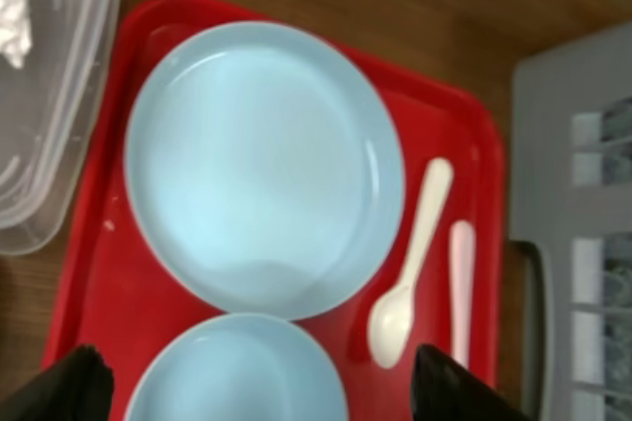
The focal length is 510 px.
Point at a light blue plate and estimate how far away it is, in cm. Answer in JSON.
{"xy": [238, 401], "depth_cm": 28.9}
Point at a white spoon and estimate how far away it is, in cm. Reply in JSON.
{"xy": [390, 322], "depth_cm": 33.3}
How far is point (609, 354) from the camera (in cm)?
32.9
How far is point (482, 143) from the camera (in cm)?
39.5
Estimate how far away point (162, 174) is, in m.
0.295
